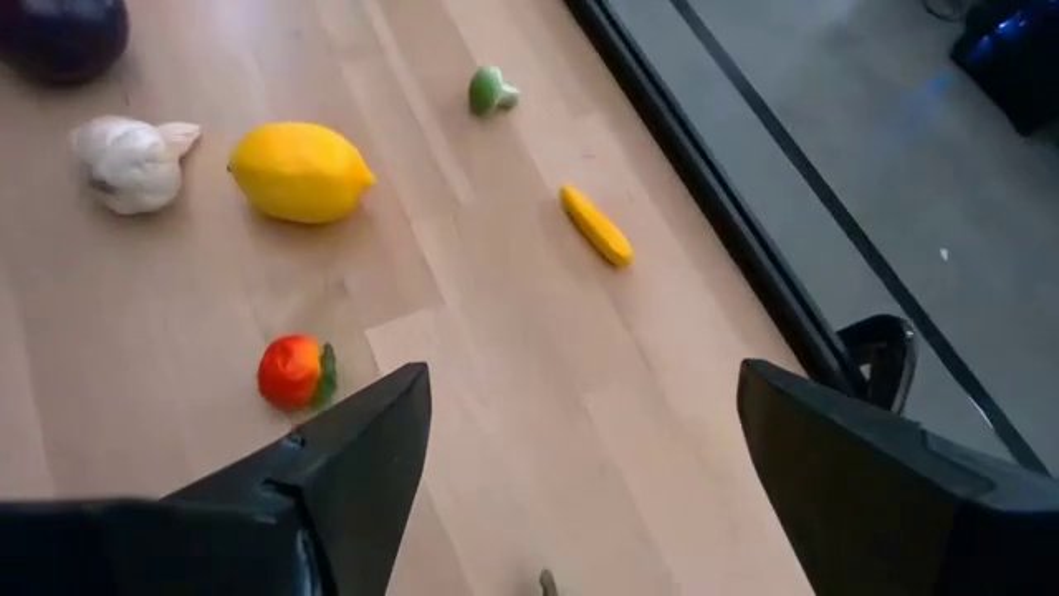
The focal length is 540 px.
The span of the lemon from edge to edge is sixty-two millimetres.
The span of the red-orange tomato from edge to edge is twenty-seven millimetres.
The segment joining the lemon at pixel <300, 171> and the red-orange tomato at pixel <288, 370> has a length of one hundred millimetres.
